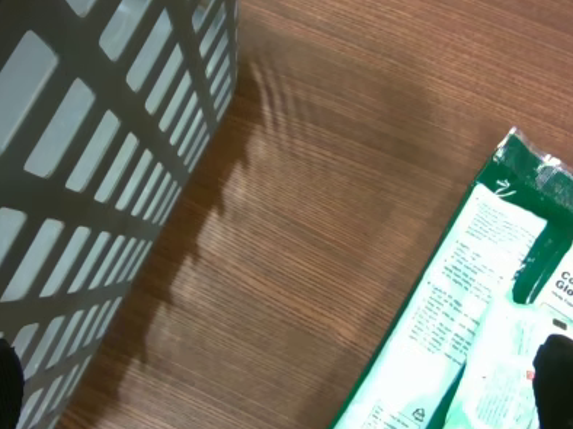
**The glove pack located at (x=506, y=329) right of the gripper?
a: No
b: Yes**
b

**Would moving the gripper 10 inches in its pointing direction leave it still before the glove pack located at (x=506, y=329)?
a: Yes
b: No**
b

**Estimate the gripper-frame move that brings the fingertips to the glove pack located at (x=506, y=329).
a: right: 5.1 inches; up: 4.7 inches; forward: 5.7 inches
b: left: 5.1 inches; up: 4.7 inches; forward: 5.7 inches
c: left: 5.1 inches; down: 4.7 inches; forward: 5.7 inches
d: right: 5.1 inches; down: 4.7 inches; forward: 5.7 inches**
d

